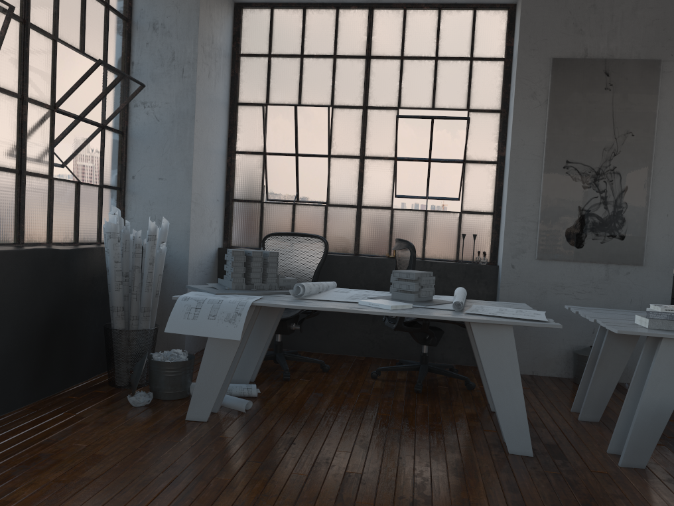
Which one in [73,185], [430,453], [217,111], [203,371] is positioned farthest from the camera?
[217,111]

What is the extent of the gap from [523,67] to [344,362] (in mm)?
2872

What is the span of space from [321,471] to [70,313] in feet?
6.76

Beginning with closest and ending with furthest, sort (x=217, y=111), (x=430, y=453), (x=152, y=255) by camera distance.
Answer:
1. (x=430, y=453)
2. (x=152, y=255)
3. (x=217, y=111)

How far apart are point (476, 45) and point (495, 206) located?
1433mm

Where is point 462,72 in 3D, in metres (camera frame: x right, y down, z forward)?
(1.11, -1.61, 5.28)

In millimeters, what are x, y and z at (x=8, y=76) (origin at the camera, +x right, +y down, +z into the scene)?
(-1928, -1032, 3483)

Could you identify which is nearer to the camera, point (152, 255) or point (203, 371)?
point (203, 371)

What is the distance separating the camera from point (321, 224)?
5.48 metres

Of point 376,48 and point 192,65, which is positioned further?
point 376,48

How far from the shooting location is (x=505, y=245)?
4.94 metres

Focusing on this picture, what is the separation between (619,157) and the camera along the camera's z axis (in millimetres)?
4783

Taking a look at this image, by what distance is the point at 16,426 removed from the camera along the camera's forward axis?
3009 mm

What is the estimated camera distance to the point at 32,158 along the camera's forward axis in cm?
373

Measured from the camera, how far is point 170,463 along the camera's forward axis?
2.65 m

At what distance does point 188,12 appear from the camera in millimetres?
4735

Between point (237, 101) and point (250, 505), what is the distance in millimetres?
4106

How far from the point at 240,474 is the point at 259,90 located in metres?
3.88

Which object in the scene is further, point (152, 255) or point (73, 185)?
point (73, 185)

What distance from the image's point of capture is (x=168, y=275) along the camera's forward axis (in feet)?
15.8

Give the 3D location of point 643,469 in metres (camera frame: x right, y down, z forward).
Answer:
(1.53, 1.08, 2.91)

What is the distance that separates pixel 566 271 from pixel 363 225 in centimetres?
180

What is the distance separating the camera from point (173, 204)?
4.79 m
